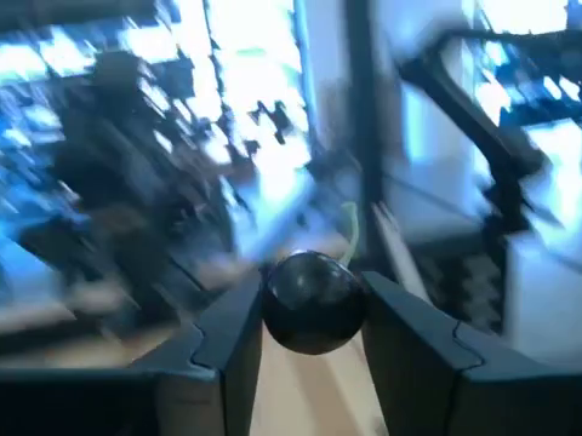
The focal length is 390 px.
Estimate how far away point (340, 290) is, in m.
0.097
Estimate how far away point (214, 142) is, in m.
2.073
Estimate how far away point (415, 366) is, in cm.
7.1
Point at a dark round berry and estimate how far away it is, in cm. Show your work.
Pixel: (312, 302)
Edges: (314, 251), (314, 354)
Apparent size = 354 − 251 = 103 px
Actual size ≈ 2.6 cm
Depth = focal length × actual size / apparent size = 390 × 2.6 / 103 = 9.8 cm
